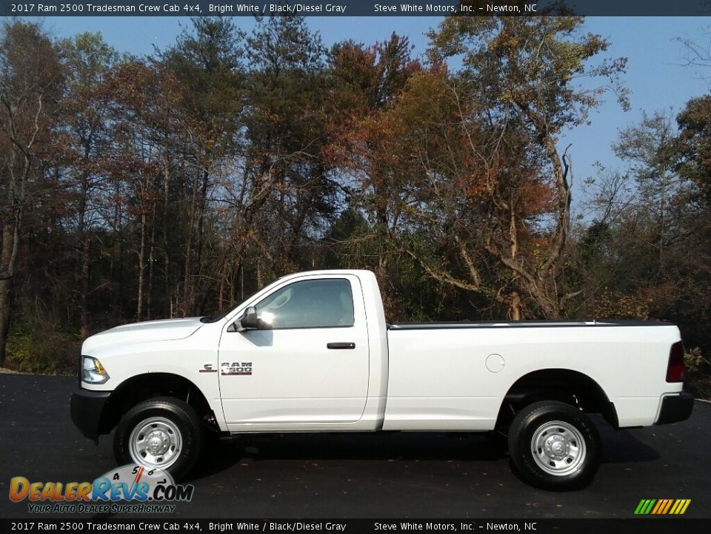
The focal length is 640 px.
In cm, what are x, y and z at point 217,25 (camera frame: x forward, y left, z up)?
(3030, 651, 1136)

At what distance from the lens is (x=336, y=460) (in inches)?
258

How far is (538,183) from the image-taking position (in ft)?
66.3

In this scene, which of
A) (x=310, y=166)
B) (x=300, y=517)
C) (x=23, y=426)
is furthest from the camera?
(x=310, y=166)

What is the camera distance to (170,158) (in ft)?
86.4

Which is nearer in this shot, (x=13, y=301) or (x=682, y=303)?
(x=682, y=303)

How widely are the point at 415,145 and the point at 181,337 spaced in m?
16.5

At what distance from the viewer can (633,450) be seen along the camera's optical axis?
7223 mm

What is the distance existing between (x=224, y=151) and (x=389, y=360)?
19.5 meters

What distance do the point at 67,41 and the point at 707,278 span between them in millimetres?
28063

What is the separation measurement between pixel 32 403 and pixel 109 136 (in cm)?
1989

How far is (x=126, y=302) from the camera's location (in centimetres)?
3450

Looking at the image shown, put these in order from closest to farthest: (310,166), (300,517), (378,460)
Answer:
(300,517) < (378,460) < (310,166)

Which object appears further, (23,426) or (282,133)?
(282,133)

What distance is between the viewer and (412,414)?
5754 mm

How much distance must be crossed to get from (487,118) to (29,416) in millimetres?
15404

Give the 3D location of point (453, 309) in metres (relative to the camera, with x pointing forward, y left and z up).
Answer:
(23.28, -3.55, -1.54)

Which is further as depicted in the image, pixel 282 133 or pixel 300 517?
pixel 282 133

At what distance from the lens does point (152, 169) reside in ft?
86.0

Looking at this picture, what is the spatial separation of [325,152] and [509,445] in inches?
766

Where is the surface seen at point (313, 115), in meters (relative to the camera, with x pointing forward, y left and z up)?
(24.91, 1.62, 5.87)

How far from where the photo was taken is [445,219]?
20203 mm

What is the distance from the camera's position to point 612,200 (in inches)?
891
